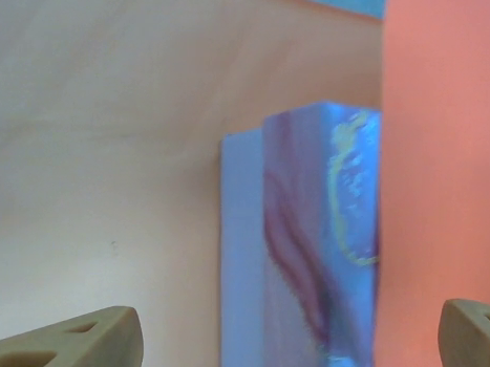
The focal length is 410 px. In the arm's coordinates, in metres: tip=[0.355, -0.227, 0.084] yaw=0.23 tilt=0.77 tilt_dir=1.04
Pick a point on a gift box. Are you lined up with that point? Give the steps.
Gift box: at (314, 268)
Where the gripper would land if lowered straight down: (186, 279)
Error right in the picture ≈ 0.011 m
Error up in the picture ≈ 0.012 m
Picture right, in the arm's axes = (cos(yaw), sin(yaw)) = (cos(0.23), sin(0.23)) = (0.974, 0.228)
Picture up, in the arm's axes = (-sin(yaw), cos(yaw)) = (-0.228, 0.974)
Move = error right × picture right + error up × picture up = 0.011 × (0.974, 0.228) + 0.012 × (-0.228, 0.974) = (0.008, 0.014) m
Goal = tip + move = (0.355, -0.227) + (0.008, 0.014) = (0.363, -0.213) m
Distance to move = √(0.008² + 0.014²) = 0.016 m
Lined up (within 0.02 m)? 0.016 < 0.02, so yes
